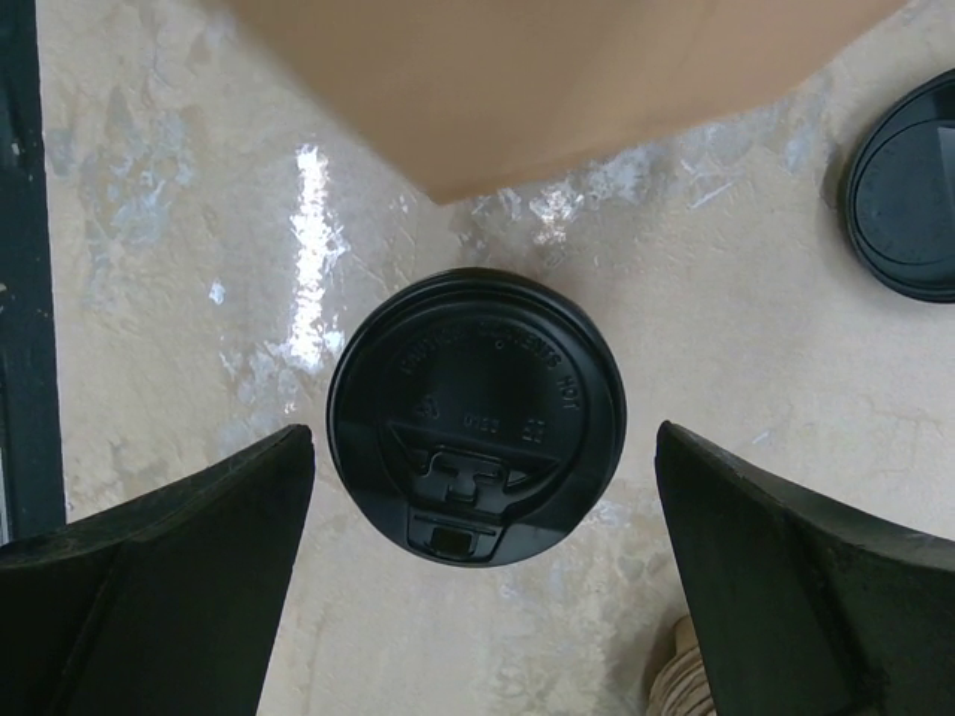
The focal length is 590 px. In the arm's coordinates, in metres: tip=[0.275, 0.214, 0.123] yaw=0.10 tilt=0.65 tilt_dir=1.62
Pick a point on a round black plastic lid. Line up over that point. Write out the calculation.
Round black plastic lid: pixel (479, 409)
Spot straight below the gripper: (482, 417)
Offset right in the picture ≈ -0.001 m
Offset up in the picture ≈ 0.002 m
Picture right, in the arm's axes = (cos(yaw), sin(yaw)) = (cos(0.10), sin(0.10)) = (0.995, 0.100)
Picture up, in the arm's axes = (-sin(yaw), cos(yaw)) = (-0.100, 0.995)
Move = offset right × picture right + offset up × picture up = -0.001 × (0.995, 0.100) + 0.002 × (-0.100, 0.995) = (-0.001, 0.002) m
Target = tip + move = (0.275, 0.214) + (-0.001, 0.002) = (0.274, 0.216) m
Length of the move = √((-0.001)² + 0.002²) = 0.002 m
Lined up before the move (within 0.02 m)? 0.002 < 0.02, so yes
